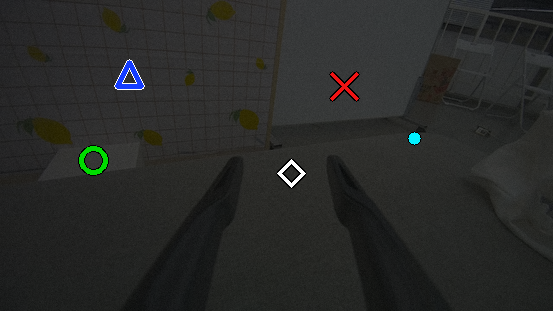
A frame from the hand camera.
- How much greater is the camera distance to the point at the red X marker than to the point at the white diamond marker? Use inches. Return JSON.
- {"answer_in": 34.2}
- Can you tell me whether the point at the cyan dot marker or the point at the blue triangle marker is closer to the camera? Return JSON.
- {"answer": "point at the cyan dot marker"}
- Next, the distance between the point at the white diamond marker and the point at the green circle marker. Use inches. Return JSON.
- {"answer_in": 24.9}
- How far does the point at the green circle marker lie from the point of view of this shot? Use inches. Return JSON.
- {"answer_in": 23.3}
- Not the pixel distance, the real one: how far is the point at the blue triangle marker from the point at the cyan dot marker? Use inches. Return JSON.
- {"answer_in": 30.2}
